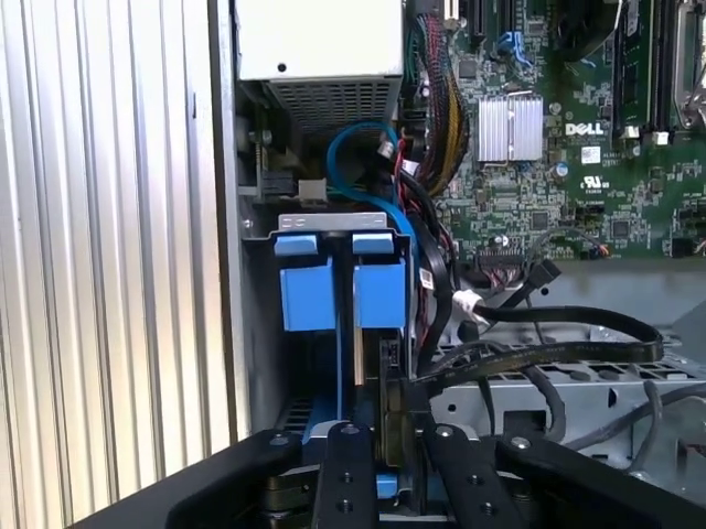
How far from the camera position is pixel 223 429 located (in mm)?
345

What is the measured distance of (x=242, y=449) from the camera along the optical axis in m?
0.104

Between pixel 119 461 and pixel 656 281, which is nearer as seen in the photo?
pixel 656 281

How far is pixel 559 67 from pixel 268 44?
0.746 feet

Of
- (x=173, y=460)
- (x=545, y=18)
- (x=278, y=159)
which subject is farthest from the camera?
(x=173, y=460)

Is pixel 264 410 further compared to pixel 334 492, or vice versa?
pixel 264 410

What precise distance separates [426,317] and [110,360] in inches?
10.17

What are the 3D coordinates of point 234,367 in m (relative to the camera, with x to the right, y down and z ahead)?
(-0.047, 0.039, 0.171)

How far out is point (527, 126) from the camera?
11.57 inches

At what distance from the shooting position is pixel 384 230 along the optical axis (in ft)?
0.580

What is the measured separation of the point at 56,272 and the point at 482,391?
326mm

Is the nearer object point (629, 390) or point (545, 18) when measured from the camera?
point (629, 390)

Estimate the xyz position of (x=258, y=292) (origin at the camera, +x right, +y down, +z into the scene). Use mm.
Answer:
(-43, 11, 197)

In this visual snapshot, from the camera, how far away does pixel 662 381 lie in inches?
9.41

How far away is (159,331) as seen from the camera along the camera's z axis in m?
0.340

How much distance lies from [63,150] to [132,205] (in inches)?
2.66

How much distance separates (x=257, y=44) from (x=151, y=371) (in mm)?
275

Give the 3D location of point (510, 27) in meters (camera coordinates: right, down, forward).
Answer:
(0.106, -0.164, 0.292)

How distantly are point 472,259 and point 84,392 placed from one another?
0.321m

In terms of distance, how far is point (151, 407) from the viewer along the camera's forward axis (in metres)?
0.345

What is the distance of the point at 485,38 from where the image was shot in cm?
29.2

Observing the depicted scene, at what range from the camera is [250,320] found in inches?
7.44

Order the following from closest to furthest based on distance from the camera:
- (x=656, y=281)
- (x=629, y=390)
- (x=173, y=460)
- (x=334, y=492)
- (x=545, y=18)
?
(x=334, y=492), (x=629, y=390), (x=545, y=18), (x=656, y=281), (x=173, y=460)
